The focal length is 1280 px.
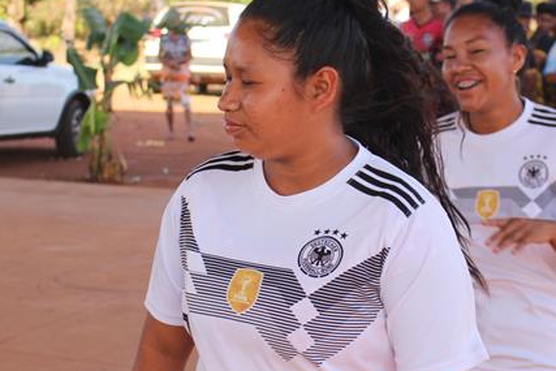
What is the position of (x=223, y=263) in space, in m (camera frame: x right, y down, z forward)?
(-0.09, 0.13, 2.18)

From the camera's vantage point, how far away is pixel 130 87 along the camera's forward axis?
14.2 meters

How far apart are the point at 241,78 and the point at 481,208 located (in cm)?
151

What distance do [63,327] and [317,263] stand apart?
5026mm

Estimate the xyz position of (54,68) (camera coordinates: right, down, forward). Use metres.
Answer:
(-2.75, -1.44, 15.93)

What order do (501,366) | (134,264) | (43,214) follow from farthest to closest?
(43,214)
(134,264)
(501,366)

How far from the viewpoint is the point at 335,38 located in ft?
7.33

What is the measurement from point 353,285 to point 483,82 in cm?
156

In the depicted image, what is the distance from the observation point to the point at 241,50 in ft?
7.15

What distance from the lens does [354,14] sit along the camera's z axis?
7.59ft

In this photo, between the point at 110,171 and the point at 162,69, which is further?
the point at 162,69

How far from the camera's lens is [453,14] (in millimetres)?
3650

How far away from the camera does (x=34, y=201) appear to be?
1181 cm

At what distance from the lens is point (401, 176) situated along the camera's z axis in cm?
219

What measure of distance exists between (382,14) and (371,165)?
0.33 m

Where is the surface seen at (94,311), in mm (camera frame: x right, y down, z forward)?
(-1048, 721, 7317)

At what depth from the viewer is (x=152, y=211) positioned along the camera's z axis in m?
11.4

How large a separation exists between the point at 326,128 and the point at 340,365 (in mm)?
413

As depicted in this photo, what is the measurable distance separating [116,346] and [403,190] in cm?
460

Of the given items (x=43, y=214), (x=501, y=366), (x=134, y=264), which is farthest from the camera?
(x=43, y=214)

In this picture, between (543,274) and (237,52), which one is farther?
(543,274)

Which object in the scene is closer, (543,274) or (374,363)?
(374,363)

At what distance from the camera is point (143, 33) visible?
13.9 m
